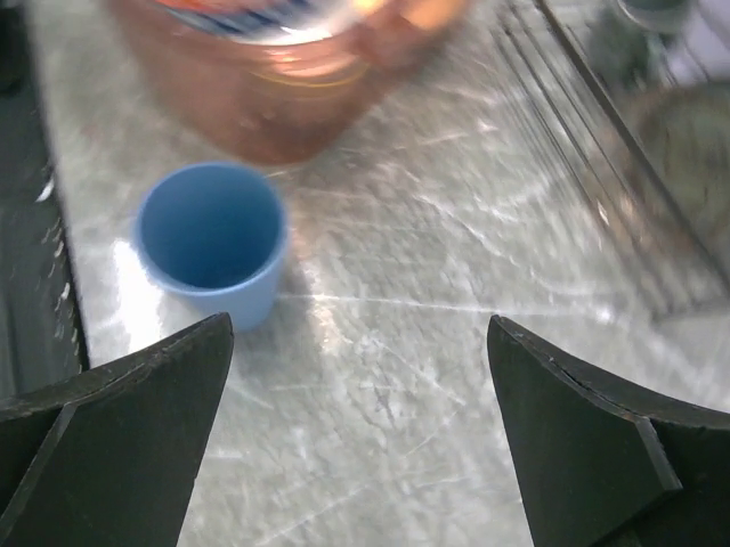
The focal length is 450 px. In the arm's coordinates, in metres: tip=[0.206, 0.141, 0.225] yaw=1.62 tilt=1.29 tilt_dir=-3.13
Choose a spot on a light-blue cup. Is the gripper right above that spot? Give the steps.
Light-blue cup: at (211, 222)
Spot straight below the gripper: (331, 408)
Offset right in the picture ~ -0.092 m
Offset up in the picture ~ 0.113 m
Picture right, in the arm's axes = (cos(yaw), sin(yaw)) = (cos(1.62), sin(1.62)) = (-0.049, 0.999)
Picture up, in the arm's axes = (-sin(yaw), cos(yaw)) = (-0.999, -0.049)
Move = offset right * picture right + offset up * picture up = -0.092 * (-0.049, 0.999) + 0.113 * (-0.999, -0.049) = (-0.108, -0.097) m
Target = tip + move = (0.206, 0.141) + (-0.108, -0.097) = (0.098, 0.044) m
Distance to move = sqrt((-0.108)**2 + (-0.097)**2) = 0.145 m
Lined up (within 0.02 m)? 0.145 >= 0.02, so no
